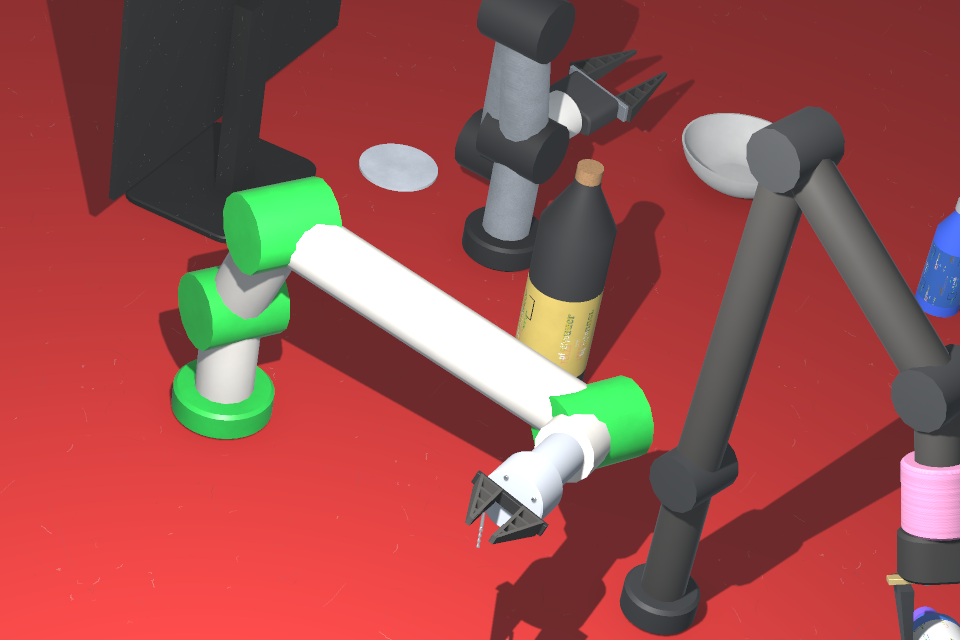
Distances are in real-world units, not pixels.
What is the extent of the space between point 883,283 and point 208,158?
1166 millimetres

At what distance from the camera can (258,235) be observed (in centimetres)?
254.7

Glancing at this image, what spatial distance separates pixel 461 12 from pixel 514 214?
60.9 cm

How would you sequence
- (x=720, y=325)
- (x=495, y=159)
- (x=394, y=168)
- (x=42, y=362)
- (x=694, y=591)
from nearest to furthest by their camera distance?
(x=720, y=325), (x=694, y=591), (x=42, y=362), (x=495, y=159), (x=394, y=168)

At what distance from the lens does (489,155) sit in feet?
10.058

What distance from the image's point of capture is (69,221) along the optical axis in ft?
10.098

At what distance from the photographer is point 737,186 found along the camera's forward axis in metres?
3.287

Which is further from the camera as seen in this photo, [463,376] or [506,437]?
[506,437]

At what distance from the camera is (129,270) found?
301.8 cm

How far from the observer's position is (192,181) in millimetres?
3167

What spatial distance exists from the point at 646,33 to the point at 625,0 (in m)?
0.092

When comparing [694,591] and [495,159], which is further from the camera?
[495,159]

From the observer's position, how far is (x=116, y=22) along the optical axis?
3457 millimetres

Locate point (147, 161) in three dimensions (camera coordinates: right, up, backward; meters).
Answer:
(-0.392, 0.187, -2.961)

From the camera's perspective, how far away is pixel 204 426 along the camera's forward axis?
2787 mm

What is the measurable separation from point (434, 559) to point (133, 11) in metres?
0.690

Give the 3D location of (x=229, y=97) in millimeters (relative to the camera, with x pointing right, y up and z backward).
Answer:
(-306, 272, -3075)
